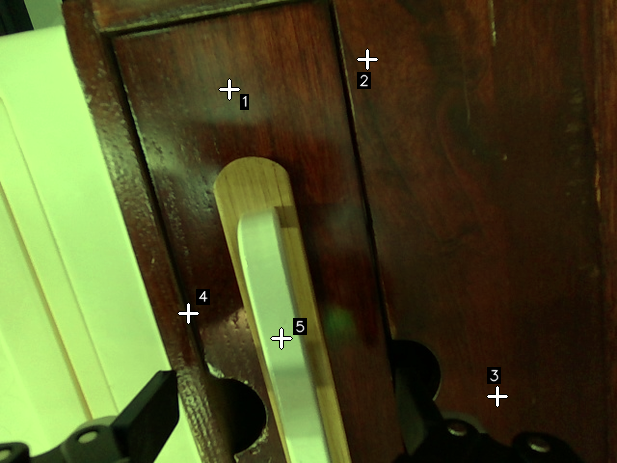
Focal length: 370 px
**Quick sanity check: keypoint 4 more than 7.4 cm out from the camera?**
yes

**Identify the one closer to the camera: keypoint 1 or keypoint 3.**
keypoint 1

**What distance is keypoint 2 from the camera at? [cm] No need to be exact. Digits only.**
14

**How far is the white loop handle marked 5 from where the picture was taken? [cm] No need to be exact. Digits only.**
13

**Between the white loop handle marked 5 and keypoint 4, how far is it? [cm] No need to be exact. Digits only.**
5

